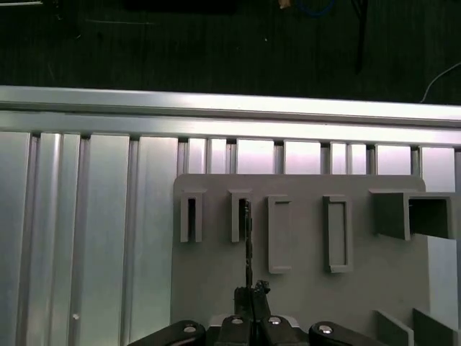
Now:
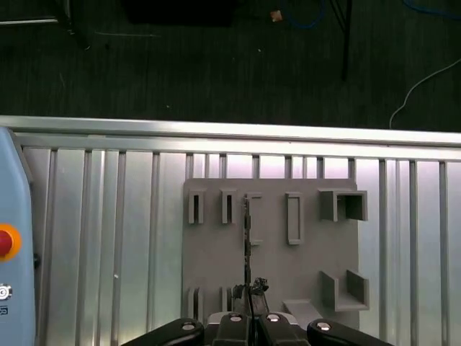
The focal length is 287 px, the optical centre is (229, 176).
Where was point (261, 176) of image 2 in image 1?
[286, 172]
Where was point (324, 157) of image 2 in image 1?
[377, 144]
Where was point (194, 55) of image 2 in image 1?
[194, 45]
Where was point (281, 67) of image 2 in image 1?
[290, 58]
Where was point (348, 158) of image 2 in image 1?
[411, 146]
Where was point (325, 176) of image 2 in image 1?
[379, 172]
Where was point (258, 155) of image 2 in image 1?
[282, 141]
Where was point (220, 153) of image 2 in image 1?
[228, 138]
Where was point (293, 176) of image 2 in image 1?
[333, 172]
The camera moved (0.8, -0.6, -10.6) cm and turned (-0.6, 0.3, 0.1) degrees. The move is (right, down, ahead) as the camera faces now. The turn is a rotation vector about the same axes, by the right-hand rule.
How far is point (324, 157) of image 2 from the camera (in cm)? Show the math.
Match in image 1: (377, 144)
Lens distortion: small
Without the rotation = (377, 144) rotated by (0.6, -0.3, -0.1) degrees = (375, 141)
Parallax in x = 375 − 324 = 51 px
Pixels from centre = 375 − 229 = 146 px
Depth = (focal length × move right − pixels from centre × move ahead) / parallax = (287 × 0.8 − 146 × (-10.6)) / 51 = (229.6 − (-1547.6)) / 51 = 1777.2 / 51 = 34.8 cm
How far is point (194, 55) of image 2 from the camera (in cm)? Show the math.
Match in image 1: (194, 45)
Lens distortion: small
Without the rotation = (194, 45) rotated by (0.6, -0.3, -0.1) degrees = (192, 41)
Parallax in y = 41 − 55 = -14 px
Pixels from centre = 41 − 176 = -135 px
Depth = (focal length × move down − pixels from centre × move ahead) / parallax = (287 × (-0.6) − (-135) × (-10.6)) / (-14) = (-172.2 − 1431) / (-14) = -1603.2 / (-14) = 114.5 cm
